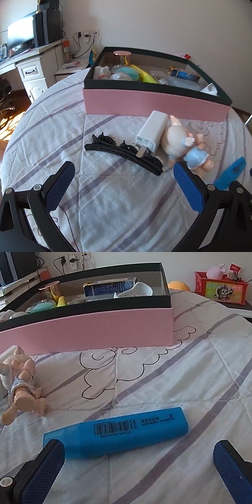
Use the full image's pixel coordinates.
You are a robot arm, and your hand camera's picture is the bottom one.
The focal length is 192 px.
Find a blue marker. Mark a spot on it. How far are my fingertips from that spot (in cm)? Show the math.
Where the fingertips would meet: at (139, 442), depth ≈ 12.9 cm
Blue marker: at (116, 433), depth ≈ 12.4 cm
Ahead = object depth − fingertip depth = 12.4 − 12.9 = -0.5 cm
Right of the fingertips ≈ -1.5 cm
Down from the fingertips ≈ -0.8 cm
Distance = √(ahead² + right² + down²) = √((-0.5)² + (-1.5)² + (-0.8)²) = 1.8 cm
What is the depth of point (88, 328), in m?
0.203
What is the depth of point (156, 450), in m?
0.125
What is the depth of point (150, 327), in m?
0.198
